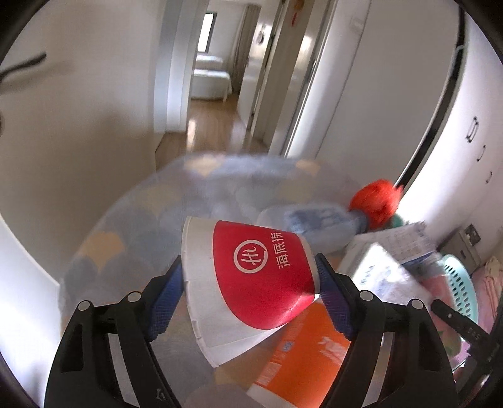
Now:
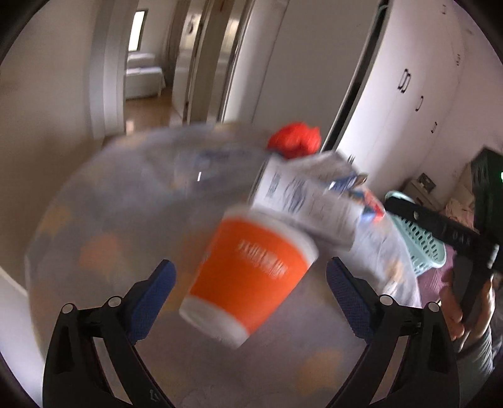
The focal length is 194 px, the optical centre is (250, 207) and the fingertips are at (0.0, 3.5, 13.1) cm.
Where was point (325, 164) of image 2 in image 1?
[408, 239]
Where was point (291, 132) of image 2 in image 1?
[377, 192]
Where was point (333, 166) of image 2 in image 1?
[413, 242]
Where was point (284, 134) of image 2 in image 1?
[370, 193]
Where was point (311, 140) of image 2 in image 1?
[394, 202]
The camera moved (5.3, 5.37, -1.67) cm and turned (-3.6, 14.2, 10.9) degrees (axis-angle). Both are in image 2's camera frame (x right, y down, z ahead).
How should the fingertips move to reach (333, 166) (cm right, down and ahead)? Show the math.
Same point in image 1: (413, 242)
Lens distortion: too large to triangulate
Estimated depth ≈ 26.5 cm
Right of the camera ≈ 12.2 cm
Down from the camera ≈ -6.1 cm
Offset = (right, down, depth) − fingertips = (12.2, -6.1, 26.5) − (0.0, 3.5, 13.1) = (12.2, -9.6, 13.4) cm
If I closed now, would that point be between the fingertips? no
